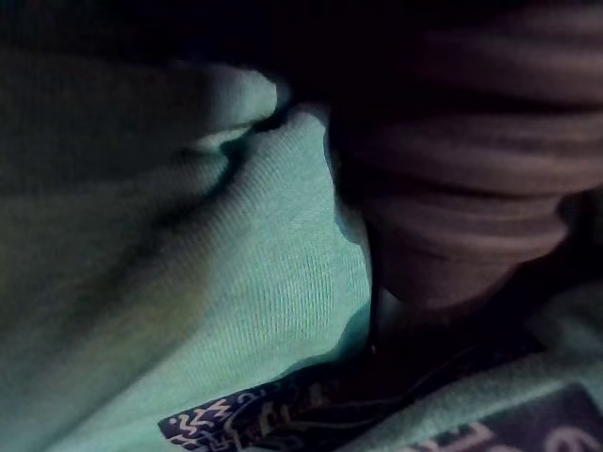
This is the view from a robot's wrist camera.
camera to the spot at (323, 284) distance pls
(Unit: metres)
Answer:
0.067 metres.
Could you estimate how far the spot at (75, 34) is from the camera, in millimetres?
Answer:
46 millimetres.
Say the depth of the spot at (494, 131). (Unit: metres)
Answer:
0.046 metres.
